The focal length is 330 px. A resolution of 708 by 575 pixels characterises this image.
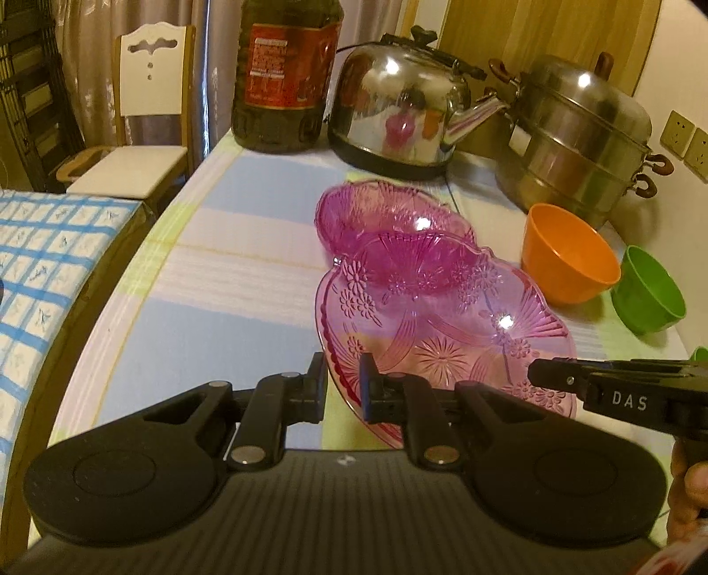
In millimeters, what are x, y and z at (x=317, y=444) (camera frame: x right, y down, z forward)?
(-19, 119, 214)

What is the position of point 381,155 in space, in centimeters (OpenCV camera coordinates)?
(5.6, -18.8, 47.8)

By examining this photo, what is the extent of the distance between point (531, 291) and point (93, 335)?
0.366 metres

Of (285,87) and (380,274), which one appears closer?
(380,274)

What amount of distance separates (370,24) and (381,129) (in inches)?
41.56

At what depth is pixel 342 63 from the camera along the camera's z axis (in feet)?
1.560

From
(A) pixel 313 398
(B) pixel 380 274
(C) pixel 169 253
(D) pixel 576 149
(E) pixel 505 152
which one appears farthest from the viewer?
(E) pixel 505 152

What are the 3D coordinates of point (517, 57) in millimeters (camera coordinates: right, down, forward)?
(347, -443, 481)

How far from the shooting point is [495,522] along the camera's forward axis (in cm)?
3.9

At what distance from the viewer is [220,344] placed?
255 millimetres

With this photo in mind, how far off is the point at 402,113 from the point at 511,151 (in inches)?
8.30

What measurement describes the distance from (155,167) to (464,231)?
113.4cm

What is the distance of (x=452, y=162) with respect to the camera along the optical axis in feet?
1.933

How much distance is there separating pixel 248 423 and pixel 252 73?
1.554ft

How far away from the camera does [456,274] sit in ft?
0.779

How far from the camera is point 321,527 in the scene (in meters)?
0.041

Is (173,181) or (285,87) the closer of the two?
(285,87)

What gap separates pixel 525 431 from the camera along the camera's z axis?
62 mm

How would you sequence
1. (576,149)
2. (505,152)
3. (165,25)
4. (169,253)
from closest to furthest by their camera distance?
(169,253)
(576,149)
(505,152)
(165,25)

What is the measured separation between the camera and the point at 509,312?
0.221 metres

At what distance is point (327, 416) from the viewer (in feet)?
0.760

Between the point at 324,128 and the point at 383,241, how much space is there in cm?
44.4

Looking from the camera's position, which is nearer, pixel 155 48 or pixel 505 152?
pixel 505 152
